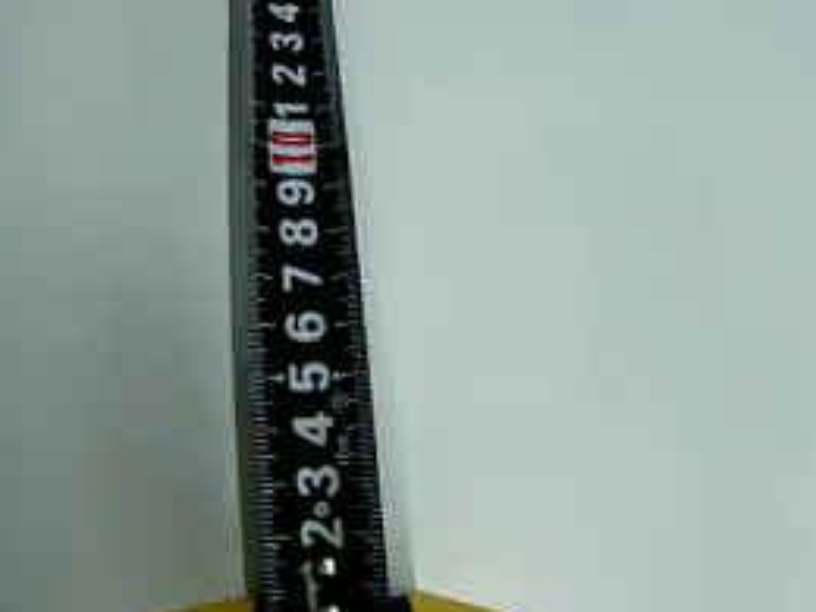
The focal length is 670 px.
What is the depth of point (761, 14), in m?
0.174
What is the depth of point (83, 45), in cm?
16.4
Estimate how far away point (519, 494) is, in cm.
13.5
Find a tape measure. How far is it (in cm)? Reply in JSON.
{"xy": [306, 381], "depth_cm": 12.2}
